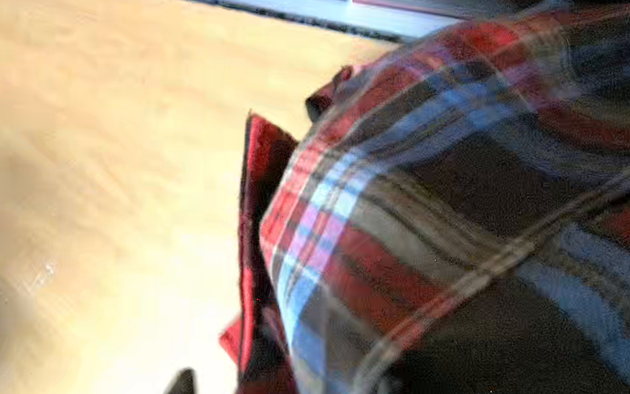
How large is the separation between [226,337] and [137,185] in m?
0.16

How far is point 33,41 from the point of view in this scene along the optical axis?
49.7 centimetres

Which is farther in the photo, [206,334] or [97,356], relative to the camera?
[97,356]

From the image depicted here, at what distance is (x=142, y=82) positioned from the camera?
16.72 inches

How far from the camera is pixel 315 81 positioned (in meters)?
0.36

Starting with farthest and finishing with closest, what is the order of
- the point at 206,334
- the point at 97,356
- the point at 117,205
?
the point at 117,205 → the point at 97,356 → the point at 206,334

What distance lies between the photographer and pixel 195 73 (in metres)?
0.41

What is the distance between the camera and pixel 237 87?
38.8 centimetres

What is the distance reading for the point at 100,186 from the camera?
1.355 ft

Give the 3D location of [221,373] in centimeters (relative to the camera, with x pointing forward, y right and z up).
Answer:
(33.8, -7.1, -11.9)

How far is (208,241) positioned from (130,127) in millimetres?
147

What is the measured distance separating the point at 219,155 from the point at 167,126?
0.224 feet

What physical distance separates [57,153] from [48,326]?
161mm

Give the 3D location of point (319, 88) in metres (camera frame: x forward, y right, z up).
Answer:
(0.360, 0.003, 0.086)

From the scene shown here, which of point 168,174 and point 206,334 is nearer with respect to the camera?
point 206,334

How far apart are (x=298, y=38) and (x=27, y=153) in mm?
325

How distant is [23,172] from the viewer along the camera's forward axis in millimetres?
451

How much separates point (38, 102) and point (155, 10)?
0.568 ft

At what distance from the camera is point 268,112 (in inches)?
14.65

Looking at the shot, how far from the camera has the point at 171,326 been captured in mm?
359

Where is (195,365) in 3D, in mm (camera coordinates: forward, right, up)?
(345, -92, -117)

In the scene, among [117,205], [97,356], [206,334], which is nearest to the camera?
[206,334]
